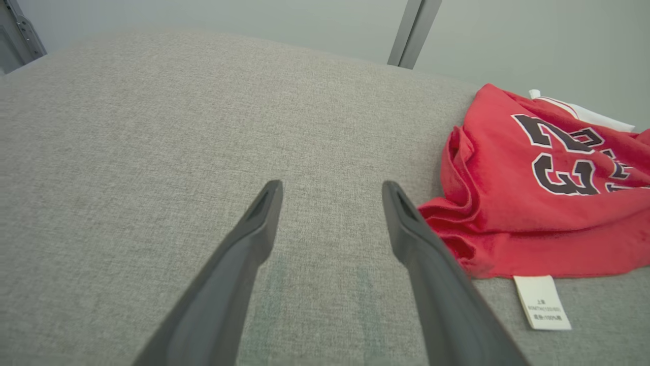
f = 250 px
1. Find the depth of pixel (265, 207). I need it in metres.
0.088 m
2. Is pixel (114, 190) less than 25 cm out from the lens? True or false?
True
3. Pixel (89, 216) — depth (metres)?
0.136 m
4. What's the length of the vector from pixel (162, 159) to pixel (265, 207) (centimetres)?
12.6 cm
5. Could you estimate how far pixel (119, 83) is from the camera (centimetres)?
22.4 cm
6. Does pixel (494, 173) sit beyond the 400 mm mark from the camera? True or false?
False
